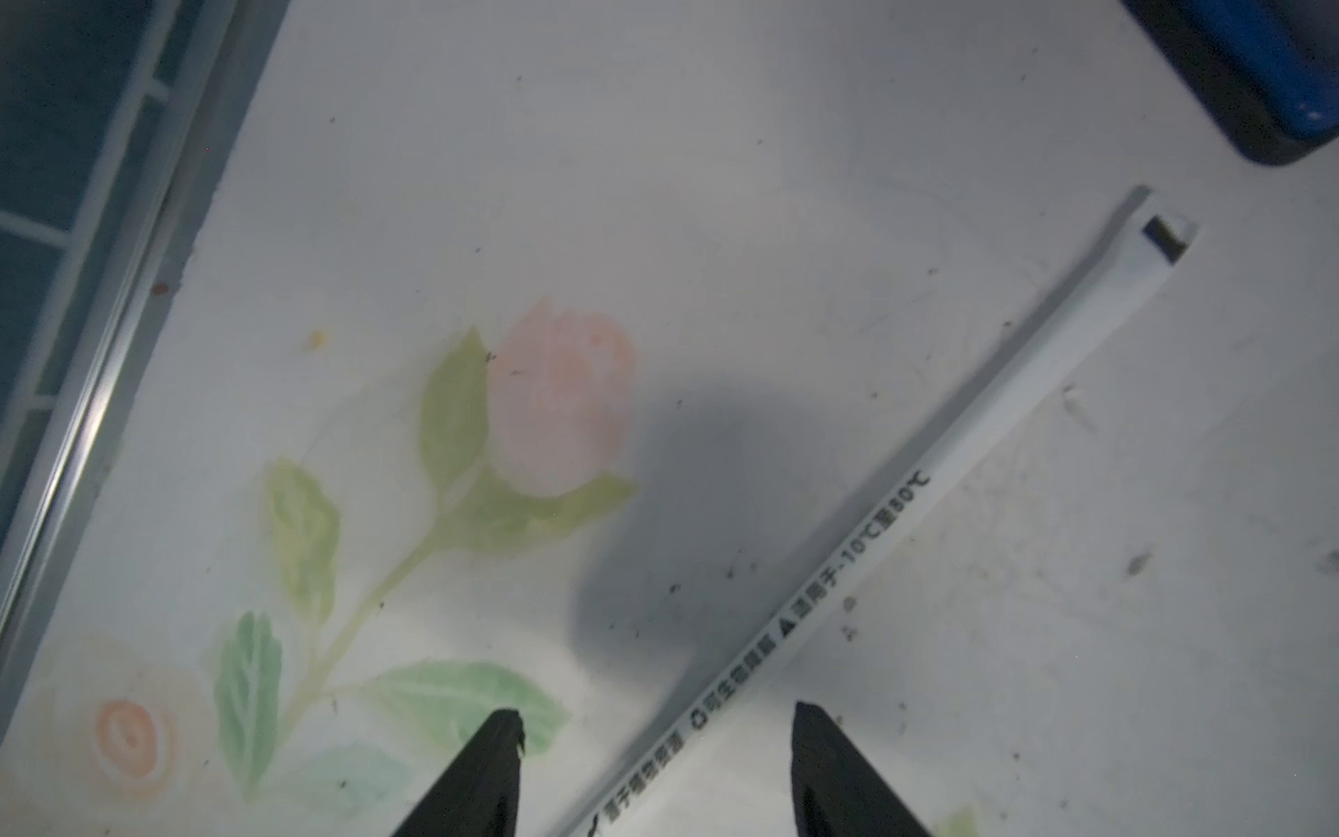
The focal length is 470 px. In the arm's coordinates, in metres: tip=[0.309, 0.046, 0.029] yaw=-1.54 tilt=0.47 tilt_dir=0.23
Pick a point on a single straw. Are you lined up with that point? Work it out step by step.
Single straw: pixel (941, 479)
Going straight down, the gripper lands at: (664, 662)
Offset right in the image ≈ 0.065 m
Offset up in the image ≈ 0.043 m
Image right, in the arm's axes = (cos(yaw), sin(yaw)) = (cos(-1.54), sin(-1.54)) = (0.031, -1.000)
Image up, in the arm's axes = (-sin(yaw), cos(yaw)) = (1.000, 0.031)
Move = offset right * image right + offset up * image up = 0.065 * (0.031, -1.000) + 0.043 * (1.000, 0.031) = (0.045, -0.064) m
New position = tip + move = (0.309, 0.046) + (0.045, -0.064) = (0.354, -0.018) m
Length of the move = sqrt(0.045^2 + (-0.064)^2) = 0.078 m
Lined up (within 0.02 m)? 0.078 >= 0.02, so no
